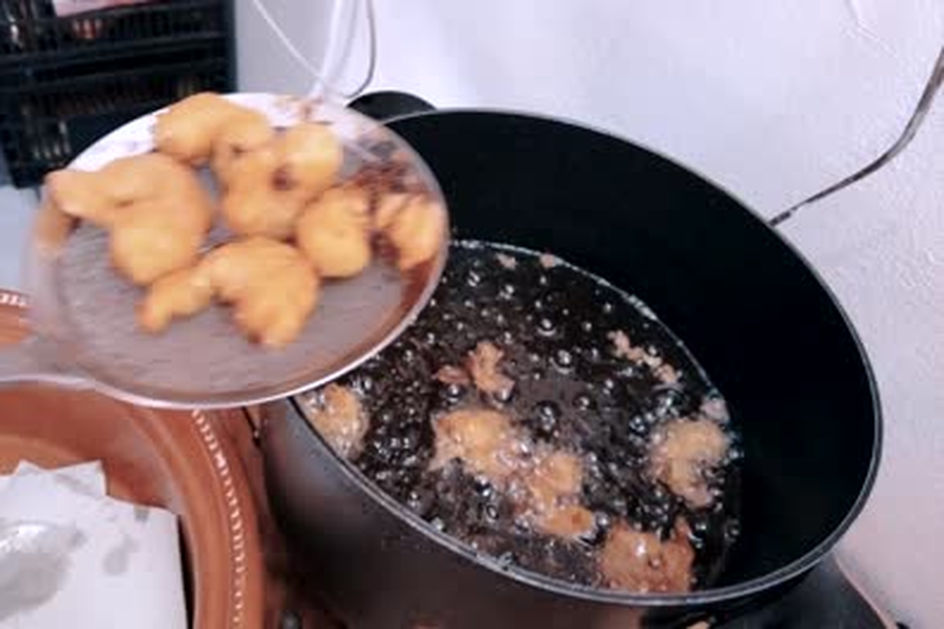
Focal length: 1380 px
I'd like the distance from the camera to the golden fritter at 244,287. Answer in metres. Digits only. 0.520
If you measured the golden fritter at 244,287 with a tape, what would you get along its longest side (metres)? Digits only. 0.065
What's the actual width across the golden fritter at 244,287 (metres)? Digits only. 0.036
